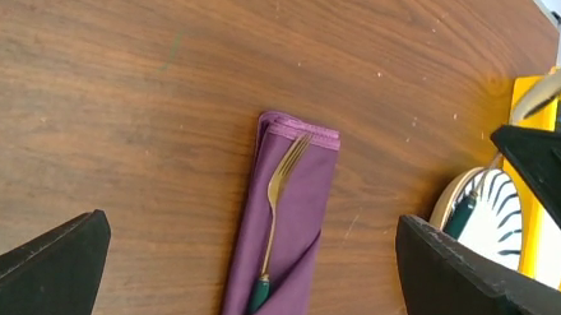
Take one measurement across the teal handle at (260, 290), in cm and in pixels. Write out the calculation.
True span ≈ 2.6 cm
Endpoints: (255, 312), (264, 276)
Span in pixels = sqrt((264 - 255)^2 + (312 - 276)^2) = 37 px
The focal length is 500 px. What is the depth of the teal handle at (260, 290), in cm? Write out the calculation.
Distance = focal length * true span / span in pixels = 500 * 2.6 / 37 = 35.1 cm
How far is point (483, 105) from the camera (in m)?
0.644
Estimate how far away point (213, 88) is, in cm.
33.4
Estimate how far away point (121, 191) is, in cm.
29.2
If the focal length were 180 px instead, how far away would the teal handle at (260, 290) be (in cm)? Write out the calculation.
Distance = focal length * true span / span in pixels = 180 * 2.6 / 37 = 12.6 cm
